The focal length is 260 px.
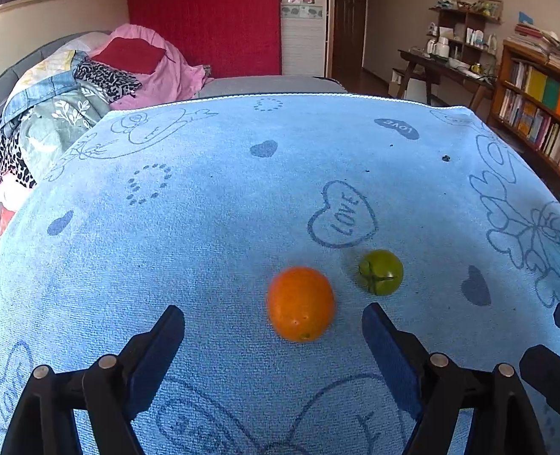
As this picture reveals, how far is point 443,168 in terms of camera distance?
26.7cm

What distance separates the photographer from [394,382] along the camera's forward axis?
74 mm

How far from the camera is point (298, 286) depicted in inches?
5.12

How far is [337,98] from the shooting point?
434mm

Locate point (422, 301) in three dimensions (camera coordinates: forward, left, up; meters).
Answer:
(0.153, -0.097, -0.049)

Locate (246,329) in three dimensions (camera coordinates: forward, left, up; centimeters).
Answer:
(14.1, 1.9, -5.8)

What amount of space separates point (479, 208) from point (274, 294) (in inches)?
9.46

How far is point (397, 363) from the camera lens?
75mm

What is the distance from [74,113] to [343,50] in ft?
16.776

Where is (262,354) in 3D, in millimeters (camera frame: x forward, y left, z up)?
(130, 9, -69)

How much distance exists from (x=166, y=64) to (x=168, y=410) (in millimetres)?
1845

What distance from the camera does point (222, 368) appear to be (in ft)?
0.406

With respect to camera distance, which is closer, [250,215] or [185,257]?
[185,257]

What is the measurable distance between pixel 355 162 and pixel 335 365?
20.7cm

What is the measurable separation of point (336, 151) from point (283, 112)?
0.139m

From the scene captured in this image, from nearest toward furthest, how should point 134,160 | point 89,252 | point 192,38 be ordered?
point 89,252, point 134,160, point 192,38

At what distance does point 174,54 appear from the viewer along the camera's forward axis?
59.94 inches

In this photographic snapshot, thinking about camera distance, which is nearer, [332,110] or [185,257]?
[185,257]

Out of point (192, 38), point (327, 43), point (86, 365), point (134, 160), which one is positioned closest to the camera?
point (86, 365)

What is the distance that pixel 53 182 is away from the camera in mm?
241

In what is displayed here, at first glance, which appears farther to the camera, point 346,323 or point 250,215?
point 250,215

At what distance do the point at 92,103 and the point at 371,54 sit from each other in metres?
4.837

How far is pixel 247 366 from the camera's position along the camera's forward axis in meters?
0.125
